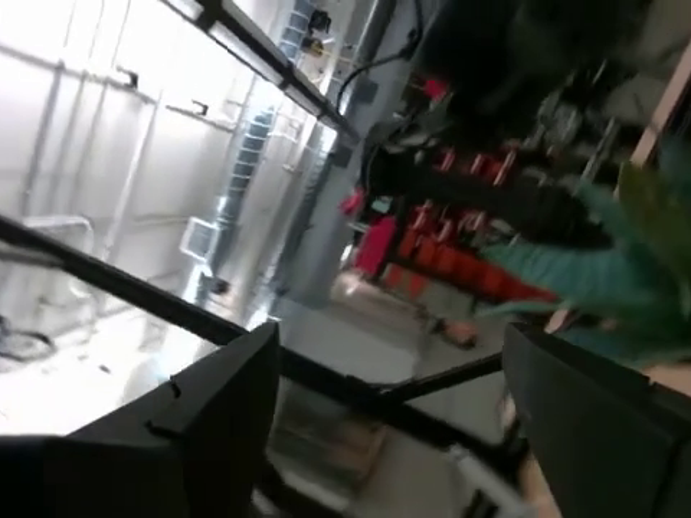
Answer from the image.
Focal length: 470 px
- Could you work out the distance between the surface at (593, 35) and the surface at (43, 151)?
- 2.82 metres
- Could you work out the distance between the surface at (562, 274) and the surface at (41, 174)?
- 2.91 metres
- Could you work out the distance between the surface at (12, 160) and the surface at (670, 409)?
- 2.89 metres
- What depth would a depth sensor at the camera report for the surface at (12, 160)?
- 2.32 metres
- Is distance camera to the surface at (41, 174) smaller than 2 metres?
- no
